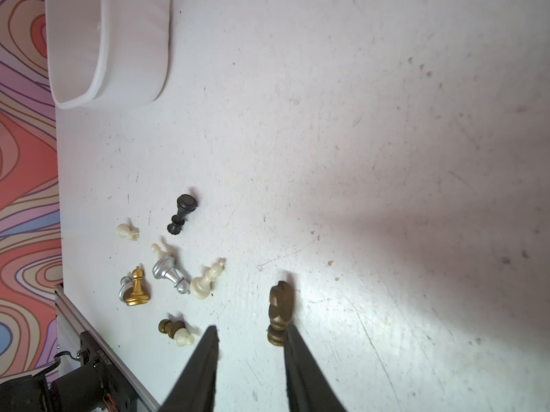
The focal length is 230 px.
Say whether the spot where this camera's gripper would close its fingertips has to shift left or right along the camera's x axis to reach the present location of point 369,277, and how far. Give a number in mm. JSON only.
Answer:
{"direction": "right", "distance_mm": 63}

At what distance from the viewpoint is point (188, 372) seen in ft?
0.220

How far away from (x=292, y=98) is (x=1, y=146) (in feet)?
2.083

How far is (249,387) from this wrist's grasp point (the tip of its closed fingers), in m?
0.135

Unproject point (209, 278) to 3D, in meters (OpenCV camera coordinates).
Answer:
(-0.059, 0.059, 0.199)

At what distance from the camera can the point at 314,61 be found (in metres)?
0.149

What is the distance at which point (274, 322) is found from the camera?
0.162 metres

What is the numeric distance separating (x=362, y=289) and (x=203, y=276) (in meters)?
0.143

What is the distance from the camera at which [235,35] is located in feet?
0.594

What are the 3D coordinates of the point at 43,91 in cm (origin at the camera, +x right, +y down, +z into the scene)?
(-52.1, -24.0, 46.5)

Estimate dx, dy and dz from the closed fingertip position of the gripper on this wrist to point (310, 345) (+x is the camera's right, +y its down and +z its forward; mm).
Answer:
(32, 39, 67)

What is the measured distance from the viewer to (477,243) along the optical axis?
0.376 ft

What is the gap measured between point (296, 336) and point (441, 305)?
8.2 cm

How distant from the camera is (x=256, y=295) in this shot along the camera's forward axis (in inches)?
7.24

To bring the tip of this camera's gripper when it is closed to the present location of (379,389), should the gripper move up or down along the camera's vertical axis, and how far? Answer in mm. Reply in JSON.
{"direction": "down", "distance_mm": 48}

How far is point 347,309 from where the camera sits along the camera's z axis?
0.147 metres

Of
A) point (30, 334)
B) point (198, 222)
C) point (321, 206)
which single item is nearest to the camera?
point (321, 206)

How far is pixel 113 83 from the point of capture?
190 mm

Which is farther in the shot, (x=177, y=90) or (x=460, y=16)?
(x=177, y=90)

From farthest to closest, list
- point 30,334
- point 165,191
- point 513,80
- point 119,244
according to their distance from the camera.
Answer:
point 30,334, point 119,244, point 165,191, point 513,80

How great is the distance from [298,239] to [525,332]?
0.354 feet

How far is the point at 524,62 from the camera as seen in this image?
4.10 inches

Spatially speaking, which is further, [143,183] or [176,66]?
[143,183]

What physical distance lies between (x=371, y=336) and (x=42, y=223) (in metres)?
0.692

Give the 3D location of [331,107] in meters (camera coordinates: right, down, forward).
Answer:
(0.034, -0.056, 0.145)

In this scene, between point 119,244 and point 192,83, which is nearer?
point 192,83

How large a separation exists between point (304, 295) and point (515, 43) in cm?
15.4
